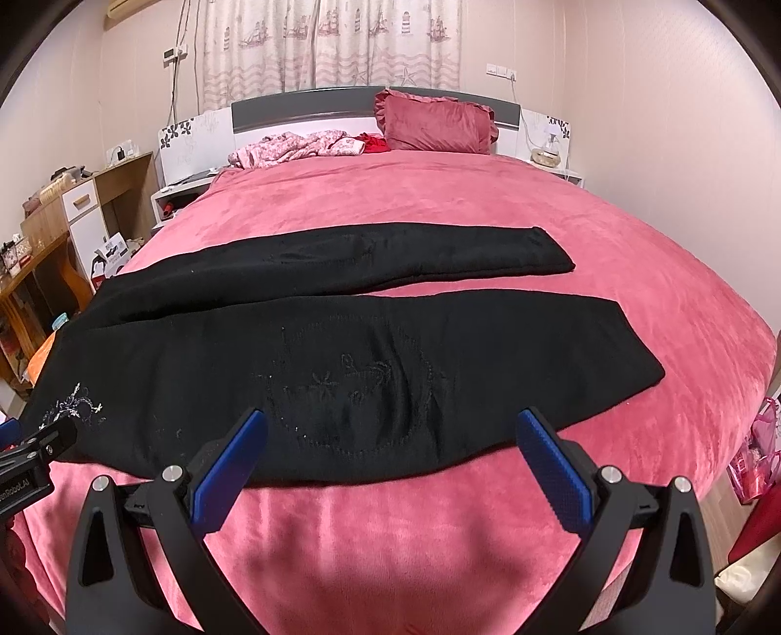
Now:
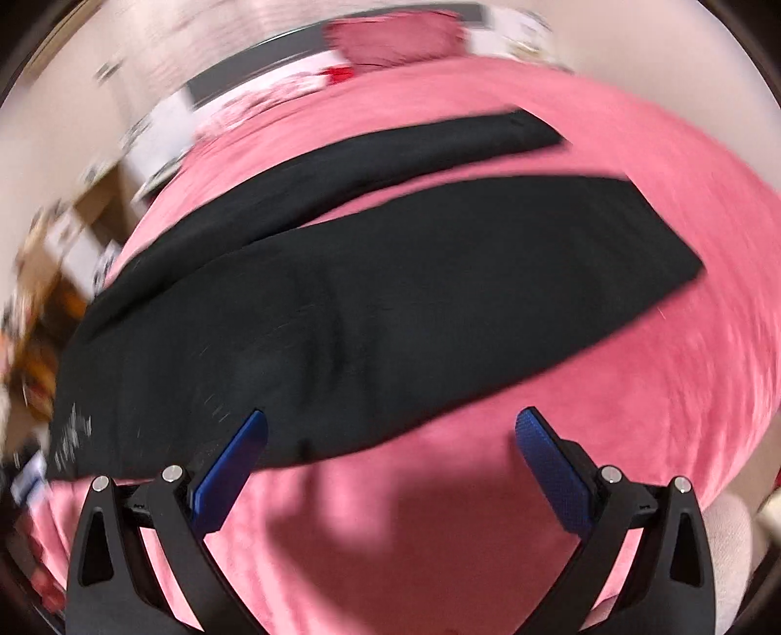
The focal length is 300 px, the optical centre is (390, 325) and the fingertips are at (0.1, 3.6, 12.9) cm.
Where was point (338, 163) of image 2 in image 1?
[390, 246]
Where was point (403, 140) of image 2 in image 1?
[445, 240]
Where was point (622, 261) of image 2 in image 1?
[603, 364]
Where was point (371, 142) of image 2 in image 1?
[416, 233]
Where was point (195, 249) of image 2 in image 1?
[252, 282]
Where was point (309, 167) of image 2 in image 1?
[364, 241]
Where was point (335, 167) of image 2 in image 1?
[388, 249]
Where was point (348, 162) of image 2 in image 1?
[400, 248]
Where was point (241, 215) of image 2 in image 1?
[301, 266]
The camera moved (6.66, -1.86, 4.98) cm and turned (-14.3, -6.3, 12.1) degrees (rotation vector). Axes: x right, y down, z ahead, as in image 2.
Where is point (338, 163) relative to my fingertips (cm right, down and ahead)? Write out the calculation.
In image 1: (390, 246)
Lens distortion: too large to triangulate
Depth ~ 24.9 cm
Right of the camera ~ -4.9 cm
Down from the camera ~ -15.2 cm
Offset = (right, down, depth) - fingertips = (-4.9, -15.2, 24.9) - (0.1, 3.6, 12.9) = (-5.0, -18.8, 12.0) cm
If I closed now, would that point be between the fingertips? no
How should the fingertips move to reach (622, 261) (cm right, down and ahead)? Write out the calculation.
In image 1: (603, 364)
Lens distortion: too large to triangulate
Depth ~ 14.2 cm
Right of the camera ~ 14.5 cm
Down from the camera ~ -4.0 cm
Offset = (right, down, depth) - fingertips = (14.5, -4.0, 14.2) - (0.1, 3.6, 12.9) = (14.4, -7.6, 1.3) cm
If I closed now, would that point be between the fingertips? no
